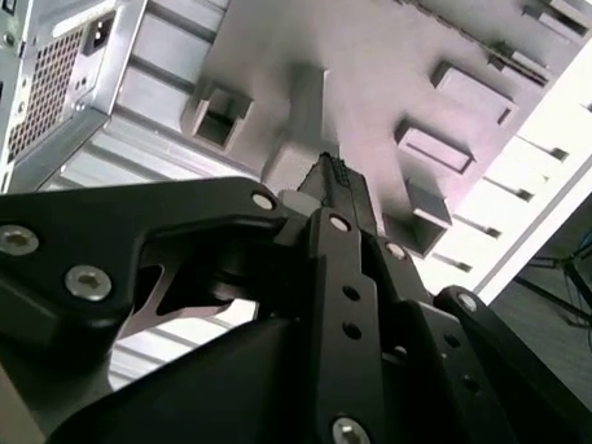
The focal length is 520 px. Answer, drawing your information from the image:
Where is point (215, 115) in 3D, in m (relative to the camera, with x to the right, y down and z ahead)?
(-0.056, -0.074, 0.357)

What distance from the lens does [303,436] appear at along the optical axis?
65 mm

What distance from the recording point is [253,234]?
11.2 centimetres

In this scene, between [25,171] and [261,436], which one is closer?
[261,436]

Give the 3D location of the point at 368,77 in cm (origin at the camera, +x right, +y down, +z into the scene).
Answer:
(5.0, -9.9, 35.0)

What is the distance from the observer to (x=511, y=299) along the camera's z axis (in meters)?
1.477

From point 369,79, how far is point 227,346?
0.301 metres

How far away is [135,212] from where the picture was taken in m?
0.094

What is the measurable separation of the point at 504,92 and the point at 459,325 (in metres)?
0.291

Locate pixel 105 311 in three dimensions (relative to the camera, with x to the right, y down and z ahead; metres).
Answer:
(-0.027, 0.013, 0.072)

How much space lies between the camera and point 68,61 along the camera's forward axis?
0.283 meters

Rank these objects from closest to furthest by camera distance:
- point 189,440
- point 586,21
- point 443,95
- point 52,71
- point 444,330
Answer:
point 189,440 → point 444,330 → point 52,71 → point 586,21 → point 443,95

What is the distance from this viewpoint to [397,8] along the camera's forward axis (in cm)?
32.6

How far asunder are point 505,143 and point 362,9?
14.2cm

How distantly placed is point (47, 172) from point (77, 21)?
100 millimetres

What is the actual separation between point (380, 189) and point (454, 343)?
0.305 metres

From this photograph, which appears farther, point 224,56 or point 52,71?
point 224,56

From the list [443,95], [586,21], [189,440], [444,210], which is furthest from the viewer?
[444,210]

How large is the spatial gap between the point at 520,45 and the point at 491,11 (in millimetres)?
31

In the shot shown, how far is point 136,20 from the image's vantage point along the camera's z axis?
0.334 m

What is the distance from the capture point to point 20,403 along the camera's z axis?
0.069 meters

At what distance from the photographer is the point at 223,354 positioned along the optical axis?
0.079 metres
